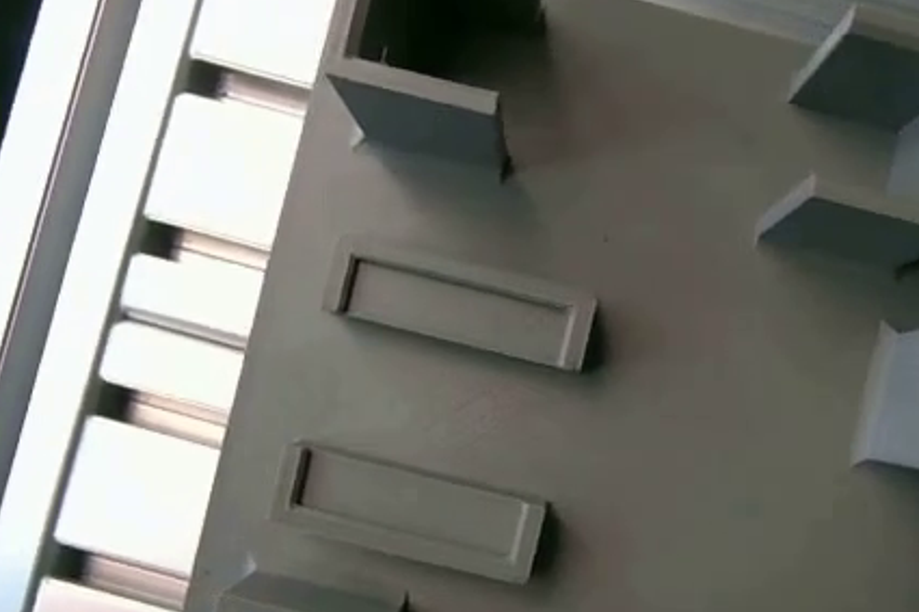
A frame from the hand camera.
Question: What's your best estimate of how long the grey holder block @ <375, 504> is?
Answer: approx. 5.7cm

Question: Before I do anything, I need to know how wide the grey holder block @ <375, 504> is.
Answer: approx. 1.8cm

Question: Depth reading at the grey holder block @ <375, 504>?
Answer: approx. 18.7cm

